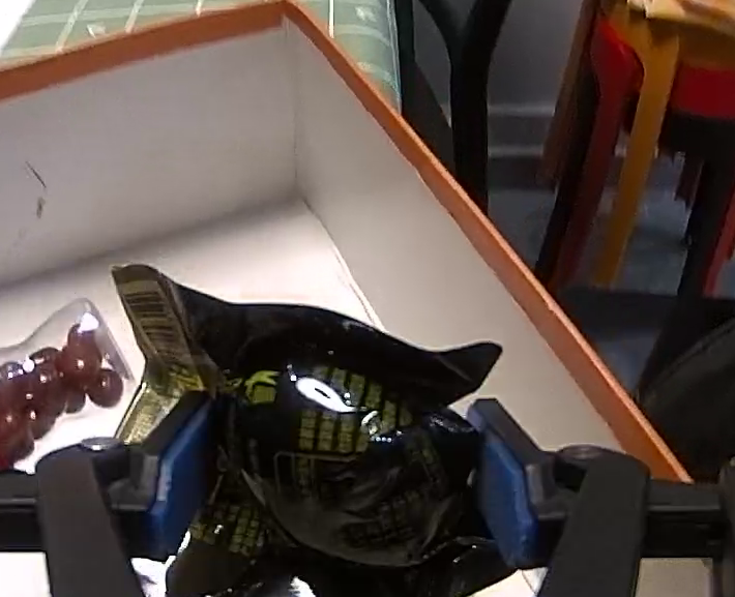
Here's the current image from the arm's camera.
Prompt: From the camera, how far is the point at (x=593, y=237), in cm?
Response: 114.8 cm from the camera.

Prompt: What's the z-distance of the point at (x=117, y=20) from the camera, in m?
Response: Around 0.527 m.

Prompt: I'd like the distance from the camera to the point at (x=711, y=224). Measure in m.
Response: Maybe 1.099 m.

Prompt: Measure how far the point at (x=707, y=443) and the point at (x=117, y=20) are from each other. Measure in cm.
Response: It comes to 54.0 cm.

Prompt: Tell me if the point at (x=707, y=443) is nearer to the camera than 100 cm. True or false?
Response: true

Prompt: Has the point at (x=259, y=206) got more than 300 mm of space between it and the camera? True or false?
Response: true

